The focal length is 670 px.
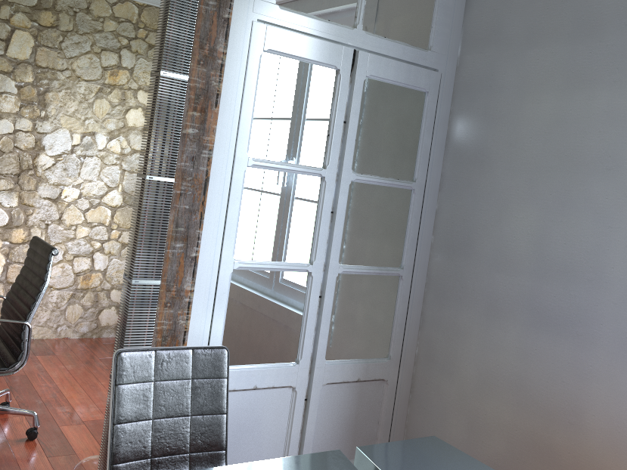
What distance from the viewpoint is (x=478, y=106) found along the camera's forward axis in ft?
10.5

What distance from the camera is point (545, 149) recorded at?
2898 millimetres

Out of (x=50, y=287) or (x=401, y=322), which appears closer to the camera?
(x=401, y=322)

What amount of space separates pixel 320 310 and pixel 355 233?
395 mm

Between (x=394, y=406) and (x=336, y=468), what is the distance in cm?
128

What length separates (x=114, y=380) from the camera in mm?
2215

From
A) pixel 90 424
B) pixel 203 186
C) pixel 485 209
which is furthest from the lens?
pixel 90 424

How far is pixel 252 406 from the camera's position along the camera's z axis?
2970 mm

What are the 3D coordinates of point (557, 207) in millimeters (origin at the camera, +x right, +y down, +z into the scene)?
(1025, -118, 2839)

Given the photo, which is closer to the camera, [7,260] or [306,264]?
[306,264]

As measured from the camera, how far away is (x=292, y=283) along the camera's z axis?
2.98 meters

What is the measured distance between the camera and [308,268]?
3.01m

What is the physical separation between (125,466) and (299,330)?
105 cm

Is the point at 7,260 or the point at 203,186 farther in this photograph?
the point at 7,260

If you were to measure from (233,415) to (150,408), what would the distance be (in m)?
0.69

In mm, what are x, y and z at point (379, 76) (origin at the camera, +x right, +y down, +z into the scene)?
(305, -734, 3067)

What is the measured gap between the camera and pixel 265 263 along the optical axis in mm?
2885

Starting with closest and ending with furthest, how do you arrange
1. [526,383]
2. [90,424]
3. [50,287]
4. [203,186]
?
[203,186], [526,383], [90,424], [50,287]

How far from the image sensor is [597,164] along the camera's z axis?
270 cm

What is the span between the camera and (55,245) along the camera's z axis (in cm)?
524

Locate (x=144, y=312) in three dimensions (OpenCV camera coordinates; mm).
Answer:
(-653, 297, 2594)

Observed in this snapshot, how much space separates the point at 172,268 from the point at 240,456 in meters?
0.92

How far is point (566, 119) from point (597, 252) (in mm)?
574
